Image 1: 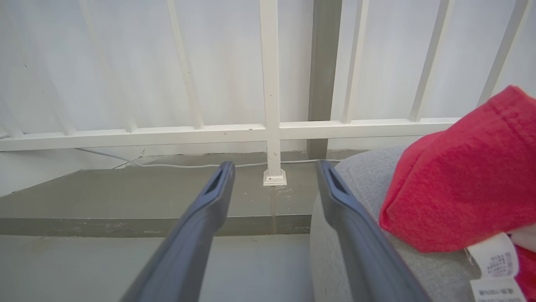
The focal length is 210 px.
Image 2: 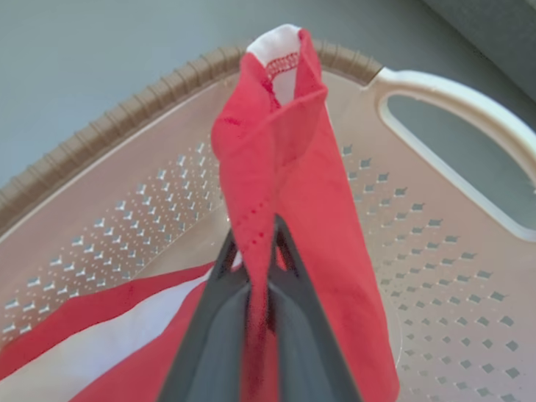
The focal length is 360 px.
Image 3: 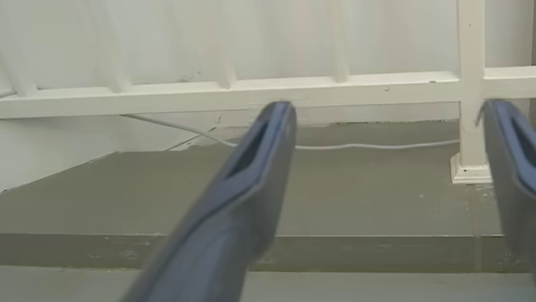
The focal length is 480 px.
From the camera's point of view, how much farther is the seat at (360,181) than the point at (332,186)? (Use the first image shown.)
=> 16.0cm
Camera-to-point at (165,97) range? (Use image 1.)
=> 77.8cm
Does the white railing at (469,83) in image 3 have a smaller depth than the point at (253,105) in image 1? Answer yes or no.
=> Yes
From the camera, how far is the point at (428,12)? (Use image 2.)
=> 37.0cm
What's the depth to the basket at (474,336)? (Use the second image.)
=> 20.9cm
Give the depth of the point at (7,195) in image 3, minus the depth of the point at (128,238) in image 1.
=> 47.4cm
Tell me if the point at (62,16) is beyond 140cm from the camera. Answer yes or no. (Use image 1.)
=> No
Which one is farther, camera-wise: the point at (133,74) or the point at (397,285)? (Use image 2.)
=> The point at (133,74)
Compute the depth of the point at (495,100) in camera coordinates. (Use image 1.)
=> 13.4cm
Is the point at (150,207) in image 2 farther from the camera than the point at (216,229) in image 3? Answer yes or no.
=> Yes
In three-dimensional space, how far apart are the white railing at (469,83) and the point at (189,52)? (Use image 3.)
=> 63.7cm
